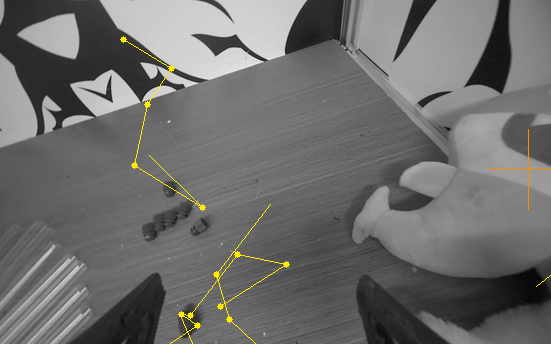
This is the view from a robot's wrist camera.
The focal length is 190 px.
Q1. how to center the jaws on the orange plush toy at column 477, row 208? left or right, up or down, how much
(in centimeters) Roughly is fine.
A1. Right: 16 centimetres, up: 0 centimetres.

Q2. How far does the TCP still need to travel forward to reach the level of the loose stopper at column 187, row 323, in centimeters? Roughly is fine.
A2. Approximately 5 centimetres.

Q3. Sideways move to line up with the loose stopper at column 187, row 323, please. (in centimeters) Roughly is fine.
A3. Left: 8 centimetres.

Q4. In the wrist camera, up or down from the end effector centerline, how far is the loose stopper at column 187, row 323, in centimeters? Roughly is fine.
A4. Down: 12 centimetres.

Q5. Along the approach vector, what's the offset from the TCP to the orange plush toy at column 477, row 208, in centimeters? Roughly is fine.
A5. Approximately 6 centimetres.

